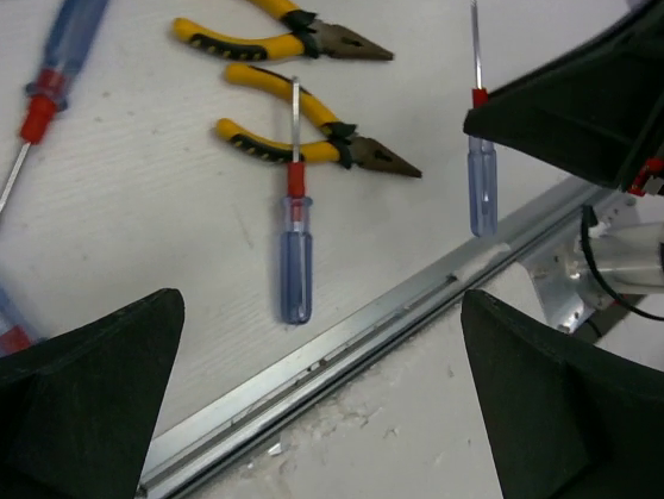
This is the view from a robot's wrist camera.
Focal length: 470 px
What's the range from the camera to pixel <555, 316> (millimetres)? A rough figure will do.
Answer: Relative to the camera, pixel <555, 316> sits at a depth of 417 millimeters.
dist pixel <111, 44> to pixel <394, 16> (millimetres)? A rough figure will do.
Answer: The vector from pixel <111, 44> to pixel <394, 16> has a length of 216 millimeters.
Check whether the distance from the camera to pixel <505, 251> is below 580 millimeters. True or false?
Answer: True.
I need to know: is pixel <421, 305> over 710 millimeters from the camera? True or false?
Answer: False.
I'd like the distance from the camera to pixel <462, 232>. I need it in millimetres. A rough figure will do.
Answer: Seen from the camera, pixel <462, 232> lies at a depth of 386 millimeters.
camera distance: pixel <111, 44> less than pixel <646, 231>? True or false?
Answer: True.
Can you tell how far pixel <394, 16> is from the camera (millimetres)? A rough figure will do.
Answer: Measured from the camera, pixel <394, 16> is 367 millimeters away.
